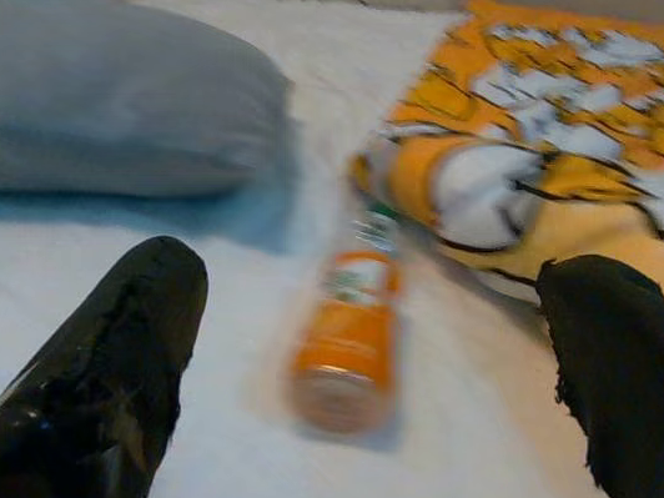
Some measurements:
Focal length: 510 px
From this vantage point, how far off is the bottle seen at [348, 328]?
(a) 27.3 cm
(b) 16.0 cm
(a)
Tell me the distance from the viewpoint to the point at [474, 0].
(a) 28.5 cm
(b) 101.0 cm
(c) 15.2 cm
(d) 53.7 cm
(b)
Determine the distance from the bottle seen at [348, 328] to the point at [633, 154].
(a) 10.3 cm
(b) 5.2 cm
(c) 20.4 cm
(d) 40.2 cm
(d)
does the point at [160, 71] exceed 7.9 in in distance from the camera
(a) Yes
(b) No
(a)
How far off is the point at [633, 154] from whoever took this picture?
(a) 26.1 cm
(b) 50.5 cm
(b)
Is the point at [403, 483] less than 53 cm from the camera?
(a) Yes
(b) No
(a)
